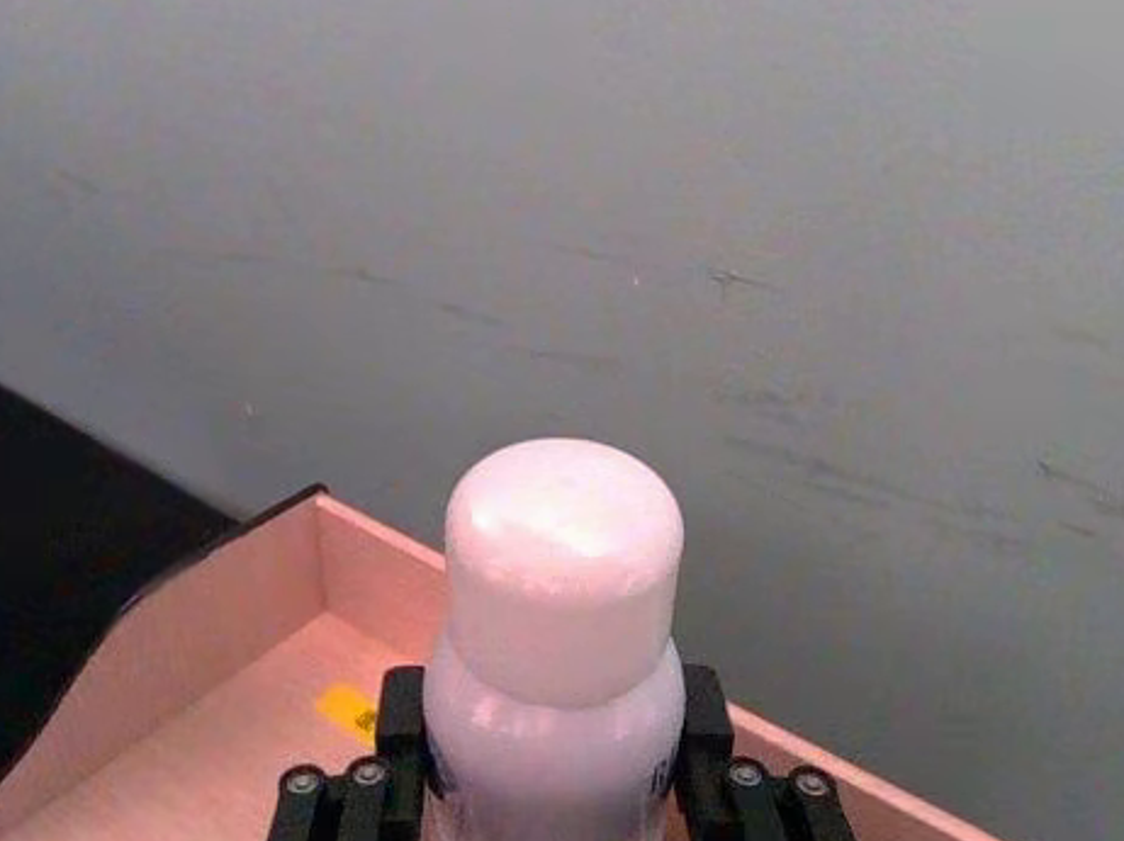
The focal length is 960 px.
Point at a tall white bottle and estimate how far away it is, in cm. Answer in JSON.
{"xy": [551, 679], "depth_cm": 13.0}
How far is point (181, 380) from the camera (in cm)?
56.5
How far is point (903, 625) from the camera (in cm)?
32.6
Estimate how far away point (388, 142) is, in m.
0.388
